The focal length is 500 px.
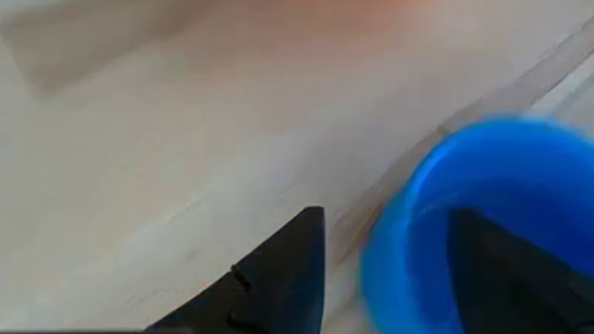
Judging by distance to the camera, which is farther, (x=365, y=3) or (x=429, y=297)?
(x=365, y=3)

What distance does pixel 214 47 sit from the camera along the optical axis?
6.78 inches

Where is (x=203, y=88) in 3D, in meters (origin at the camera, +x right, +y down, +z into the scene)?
(-0.030, -0.026, 0.167)

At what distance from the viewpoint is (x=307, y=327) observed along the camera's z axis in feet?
0.266

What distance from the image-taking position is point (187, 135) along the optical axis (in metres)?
0.161

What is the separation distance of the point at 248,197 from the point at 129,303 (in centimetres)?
4.4

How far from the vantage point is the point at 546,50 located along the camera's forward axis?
196 millimetres

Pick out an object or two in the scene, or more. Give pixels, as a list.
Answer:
- cup [566,246]

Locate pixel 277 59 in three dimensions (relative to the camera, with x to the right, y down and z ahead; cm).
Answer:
(-0.6, -3.8, 17.5)

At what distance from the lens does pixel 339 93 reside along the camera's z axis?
0.174 meters

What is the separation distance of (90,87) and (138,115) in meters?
0.017

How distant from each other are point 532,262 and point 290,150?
0.100 metres

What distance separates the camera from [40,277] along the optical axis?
0.143 meters

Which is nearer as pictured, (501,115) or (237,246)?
(237,246)

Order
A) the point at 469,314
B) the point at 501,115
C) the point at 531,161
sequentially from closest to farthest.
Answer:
the point at 469,314
the point at 531,161
the point at 501,115

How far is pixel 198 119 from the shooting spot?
16.3cm

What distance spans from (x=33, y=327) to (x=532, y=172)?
0.143 metres

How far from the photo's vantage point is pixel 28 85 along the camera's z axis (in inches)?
6.24
